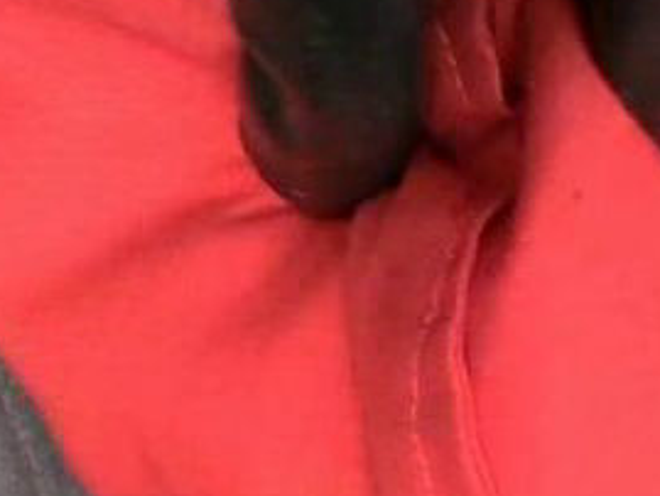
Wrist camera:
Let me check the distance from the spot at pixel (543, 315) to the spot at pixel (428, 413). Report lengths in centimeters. 1.2 centimeters
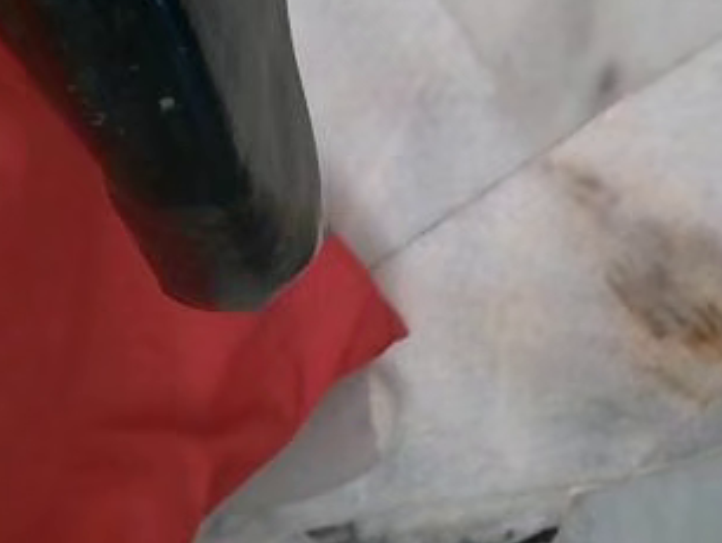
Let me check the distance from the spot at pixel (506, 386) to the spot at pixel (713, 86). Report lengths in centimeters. 27.1 centimeters
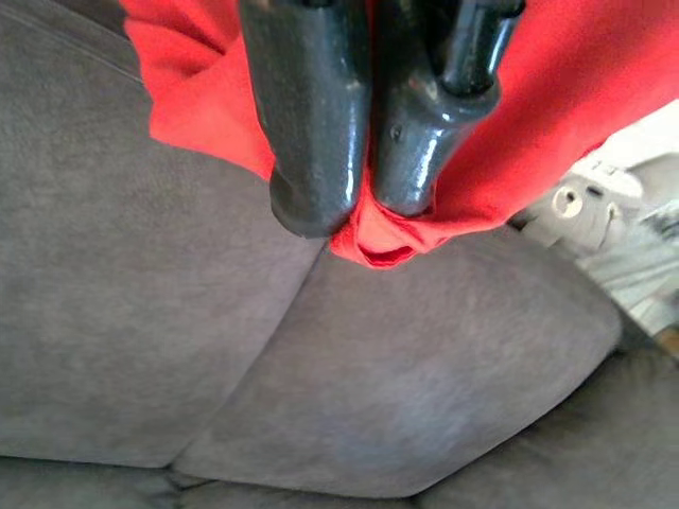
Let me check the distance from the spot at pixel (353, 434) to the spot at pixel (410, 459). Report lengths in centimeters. 14.1 centimeters
